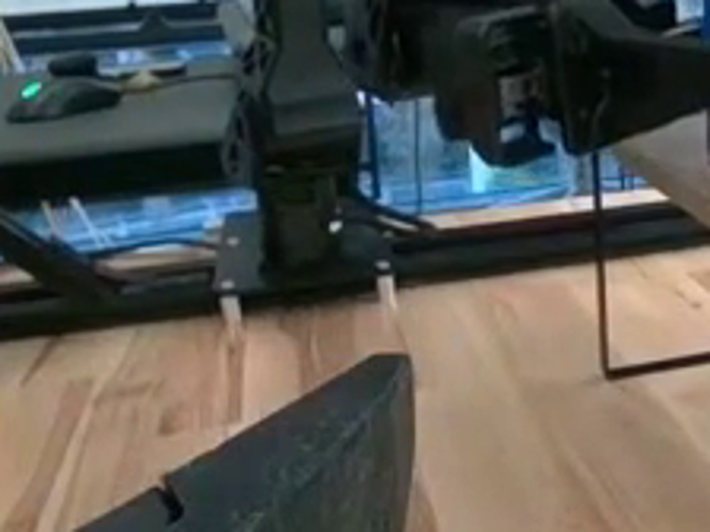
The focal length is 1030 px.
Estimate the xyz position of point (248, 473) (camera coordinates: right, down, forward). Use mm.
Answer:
(-7, 15, 81)

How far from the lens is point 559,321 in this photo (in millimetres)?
671

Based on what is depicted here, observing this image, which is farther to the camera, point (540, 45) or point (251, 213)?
point (251, 213)

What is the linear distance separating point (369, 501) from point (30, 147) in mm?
1096

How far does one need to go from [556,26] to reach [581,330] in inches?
12.63

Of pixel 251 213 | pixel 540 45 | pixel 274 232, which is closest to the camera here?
pixel 540 45

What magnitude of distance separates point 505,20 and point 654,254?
447 mm

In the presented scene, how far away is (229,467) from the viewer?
83 millimetres

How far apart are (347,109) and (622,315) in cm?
23.3

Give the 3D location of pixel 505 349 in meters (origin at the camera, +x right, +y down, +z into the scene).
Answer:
(0.096, 0.052, 0.638)

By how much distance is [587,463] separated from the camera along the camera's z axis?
0.496 m

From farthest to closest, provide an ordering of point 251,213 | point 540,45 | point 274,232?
point 251,213 → point 274,232 → point 540,45

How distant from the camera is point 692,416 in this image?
1.718 feet

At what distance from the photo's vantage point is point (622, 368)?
588 mm

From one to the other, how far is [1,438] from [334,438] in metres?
0.565

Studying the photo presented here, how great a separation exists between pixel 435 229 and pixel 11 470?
355 millimetres

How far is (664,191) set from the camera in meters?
0.431

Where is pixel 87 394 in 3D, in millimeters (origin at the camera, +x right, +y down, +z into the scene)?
(-151, 75, 662)

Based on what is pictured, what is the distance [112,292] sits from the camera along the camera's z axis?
0.770 metres

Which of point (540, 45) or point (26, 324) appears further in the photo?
point (26, 324)

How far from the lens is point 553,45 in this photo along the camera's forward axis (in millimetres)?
371

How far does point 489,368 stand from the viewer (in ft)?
2.022
